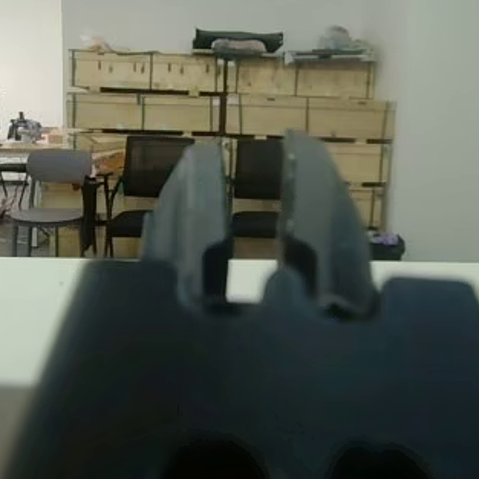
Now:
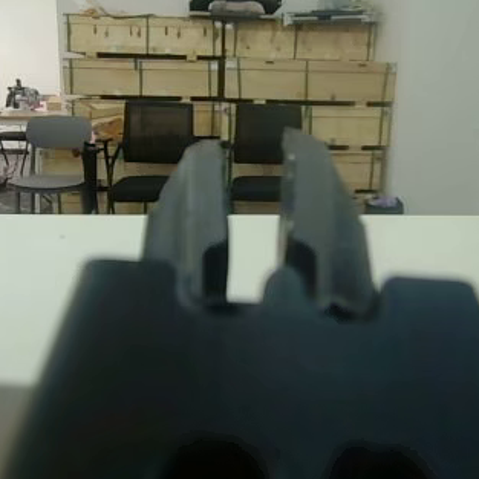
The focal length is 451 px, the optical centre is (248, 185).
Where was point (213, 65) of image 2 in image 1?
[215, 100]
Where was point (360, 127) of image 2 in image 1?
[360, 164]
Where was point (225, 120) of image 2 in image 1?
[226, 155]
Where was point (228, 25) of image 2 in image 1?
[230, 62]
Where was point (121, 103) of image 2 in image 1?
[123, 137]
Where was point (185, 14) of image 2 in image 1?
[189, 51]
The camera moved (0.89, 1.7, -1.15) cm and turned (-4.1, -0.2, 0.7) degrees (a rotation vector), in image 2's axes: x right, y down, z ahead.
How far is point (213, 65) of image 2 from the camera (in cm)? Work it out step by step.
In image 1: (215, 100)
Lens distortion: small
With the camera's turn undone = (215, 100) rotated by (4.1, 0.2, -0.7) degrees = (215, 67)
Shift in x = 215 − 213 = 2 px, too small to triangulate
Depth ≈ 271.3 cm
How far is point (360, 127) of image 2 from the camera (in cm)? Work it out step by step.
In image 1: (360, 164)
Lens distortion: small
With the camera's turn undone = (360, 164) rotated by (4.1, 0.2, -0.7) degrees = (362, 130)
Shift in y = 130 − 127 = 3 px, too small to triangulate
Depth ≈ 280.1 cm
